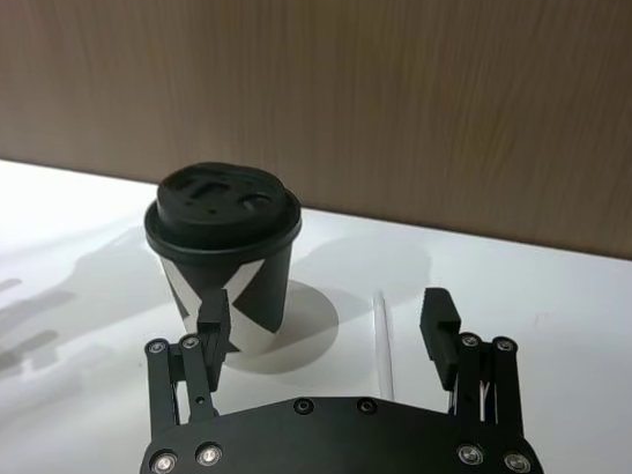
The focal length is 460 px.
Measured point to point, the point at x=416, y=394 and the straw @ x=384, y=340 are 4.6 centimeters apart.
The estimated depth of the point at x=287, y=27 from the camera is 37.0 centimeters.
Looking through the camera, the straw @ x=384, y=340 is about 31.8 centimeters away.
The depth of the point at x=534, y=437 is 26.3 centimeters.
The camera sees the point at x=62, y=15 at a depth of 42.4 centimeters.
